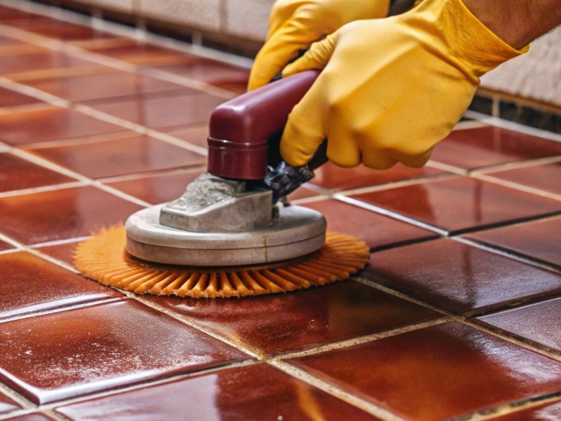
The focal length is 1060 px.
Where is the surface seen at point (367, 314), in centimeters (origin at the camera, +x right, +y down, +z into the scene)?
(12, 14, 144)

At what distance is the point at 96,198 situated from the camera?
6.63 ft

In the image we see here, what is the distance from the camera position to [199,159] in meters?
2.35

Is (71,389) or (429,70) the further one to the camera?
(429,70)

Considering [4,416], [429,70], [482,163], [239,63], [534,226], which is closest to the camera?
[4,416]

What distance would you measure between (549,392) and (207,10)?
273 centimetres

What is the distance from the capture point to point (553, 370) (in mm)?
1247

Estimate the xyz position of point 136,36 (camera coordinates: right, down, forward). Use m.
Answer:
(-0.56, -0.67, 4.08)

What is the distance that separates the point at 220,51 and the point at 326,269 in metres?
2.25

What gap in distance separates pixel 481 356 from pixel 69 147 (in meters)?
1.38

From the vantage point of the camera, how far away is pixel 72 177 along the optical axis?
7.11 feet

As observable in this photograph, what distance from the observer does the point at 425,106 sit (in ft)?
4.72

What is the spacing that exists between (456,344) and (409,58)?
38 cm

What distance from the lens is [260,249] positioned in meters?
1.53

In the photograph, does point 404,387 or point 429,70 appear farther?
point 429,70

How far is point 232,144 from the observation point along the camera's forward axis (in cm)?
148

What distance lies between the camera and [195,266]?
1.54 metres

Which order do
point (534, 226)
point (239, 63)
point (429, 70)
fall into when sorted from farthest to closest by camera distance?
point (239, 63)
point (534, 226)
point (429, 70)

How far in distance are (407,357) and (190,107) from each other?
170 cm

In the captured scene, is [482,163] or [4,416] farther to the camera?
[482,163]

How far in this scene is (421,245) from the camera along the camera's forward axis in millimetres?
1754

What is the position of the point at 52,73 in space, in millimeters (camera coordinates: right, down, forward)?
(-716, -429, 3298)

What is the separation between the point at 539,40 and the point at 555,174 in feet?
1.62
